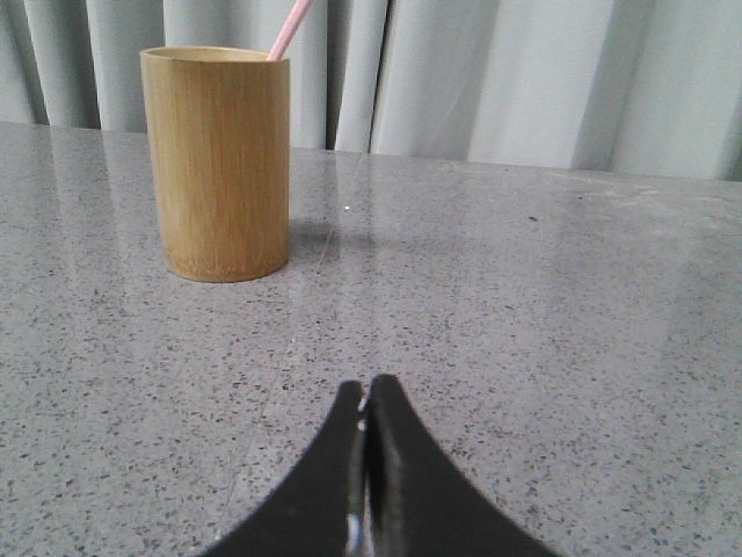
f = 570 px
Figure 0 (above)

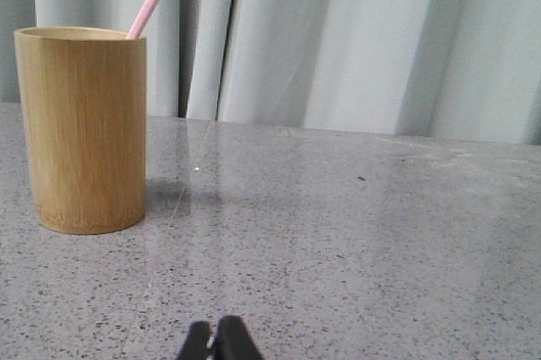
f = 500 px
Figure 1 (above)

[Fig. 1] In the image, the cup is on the left.
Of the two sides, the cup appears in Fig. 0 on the left.
